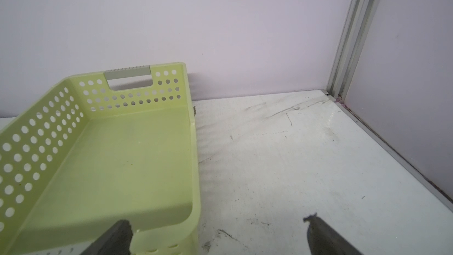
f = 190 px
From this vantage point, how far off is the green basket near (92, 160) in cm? Around 26.8 centimetres.
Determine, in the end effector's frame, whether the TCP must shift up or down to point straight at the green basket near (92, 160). Down.
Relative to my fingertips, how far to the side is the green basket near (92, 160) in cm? Left: 17.7 centimetres.
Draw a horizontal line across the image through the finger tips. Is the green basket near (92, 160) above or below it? Above.
